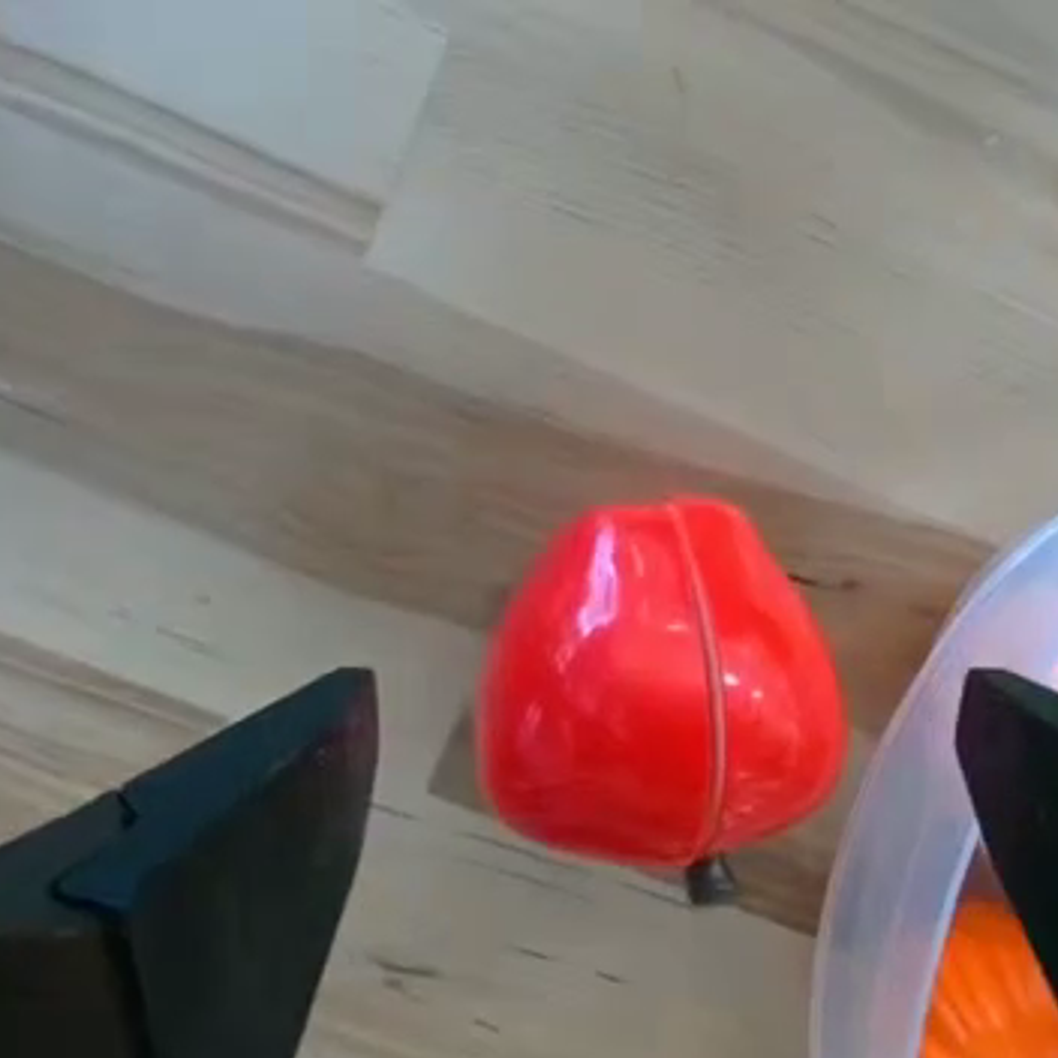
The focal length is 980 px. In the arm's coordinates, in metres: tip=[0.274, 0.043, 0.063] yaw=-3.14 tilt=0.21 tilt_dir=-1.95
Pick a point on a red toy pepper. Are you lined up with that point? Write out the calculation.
Red toy pepper: at (659, 677)
Where the gripper would land: (652, 642)
Error right in the image ~ 0.001 m
Error up in the image ~ -0.006 m
Image right, in the arm's axes = (cos(yaw), sin(yaw)) = (cos(-3.14), sin(-3.14)) = (-1.000, -0.002)
Image up, in the arm's axes = (-sin(yaw), cos(yaw)) = (0.002, -1.000)
Move = error right * image right + error up * image up = 0.001 * (-1.000, -0.002) + (-0.006) * (0.002, -1.000) = (-0.001, 0.006) m
Target = tip + move = (0.274, 0.043) + (-0.001, 0.006) = (0.273, 0.049) m
Length of the move = sqrt((-0.001)**2 + 0.006**2) = 0.006 m
Lined up (within 0.02 m)? 0.006 < 0.02, so yes
